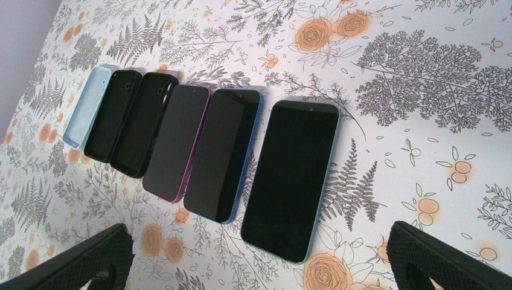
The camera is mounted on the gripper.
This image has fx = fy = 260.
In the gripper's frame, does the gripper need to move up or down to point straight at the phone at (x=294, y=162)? Down
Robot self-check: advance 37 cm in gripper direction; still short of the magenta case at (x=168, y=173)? No
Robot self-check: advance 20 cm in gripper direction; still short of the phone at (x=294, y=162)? No
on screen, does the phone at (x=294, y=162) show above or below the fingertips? Above
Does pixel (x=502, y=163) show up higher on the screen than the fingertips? Yes
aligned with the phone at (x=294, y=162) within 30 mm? No
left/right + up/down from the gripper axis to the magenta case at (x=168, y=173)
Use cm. 12 cm left; 10 cm down
